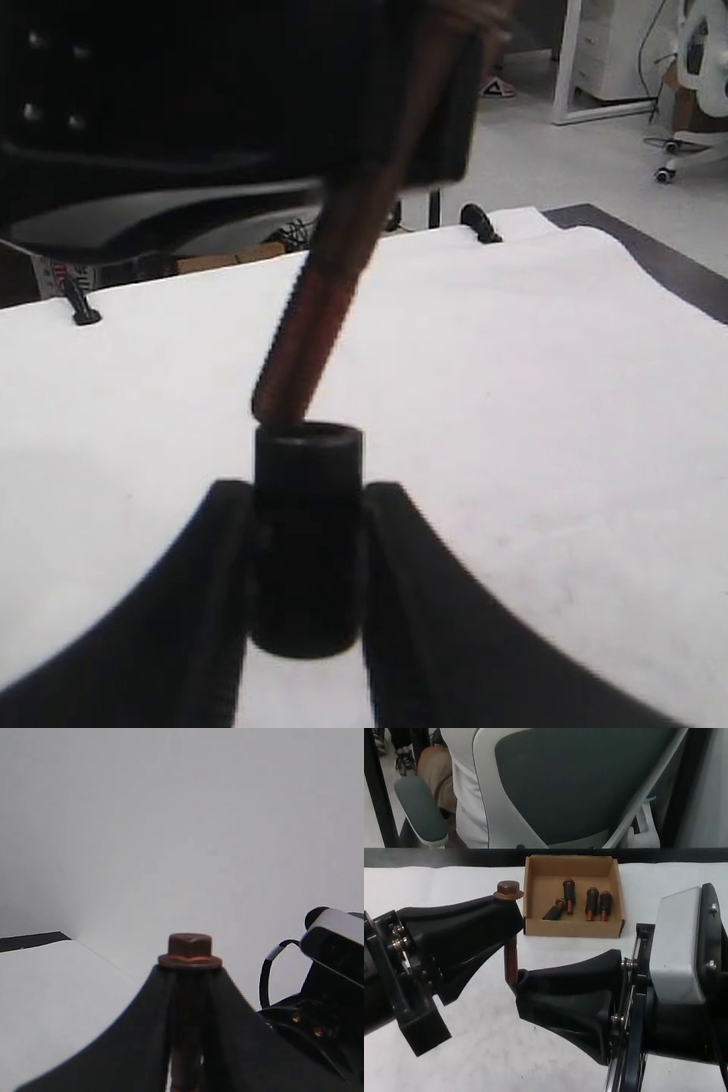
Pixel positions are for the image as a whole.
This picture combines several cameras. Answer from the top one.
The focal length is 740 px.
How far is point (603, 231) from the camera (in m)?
0.762
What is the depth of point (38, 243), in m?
0.133
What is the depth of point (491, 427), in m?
0.511
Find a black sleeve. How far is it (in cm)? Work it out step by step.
Location: (307, 577)
Edges: (307, 658), (310, 422)
Size in pixels = sqrt((310 - 307)^2 + (658 - 422)^2) = 236 px
True size ≈ 3.3 cm
Depth = focal length * true size / size in pixels = 740 * 3.3 / 236 = 10.3 cm
